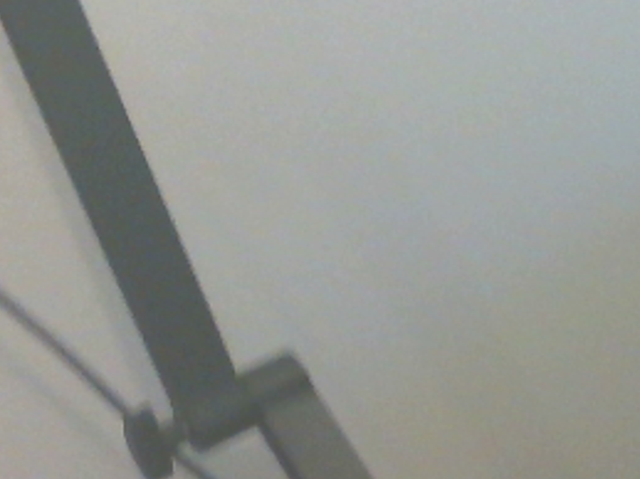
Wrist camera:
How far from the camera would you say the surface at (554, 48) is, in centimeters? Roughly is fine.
About 72 cm.
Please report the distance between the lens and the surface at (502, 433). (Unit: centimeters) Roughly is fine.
About 80 cm from the camera.
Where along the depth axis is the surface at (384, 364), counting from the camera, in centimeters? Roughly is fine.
Roughly 74 cm from the viewpoint.
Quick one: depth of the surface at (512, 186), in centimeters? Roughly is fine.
Around 74 cm.
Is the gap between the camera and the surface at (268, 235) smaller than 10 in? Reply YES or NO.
NO.
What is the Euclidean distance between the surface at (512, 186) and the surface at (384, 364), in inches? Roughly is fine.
I'd say 4 in.
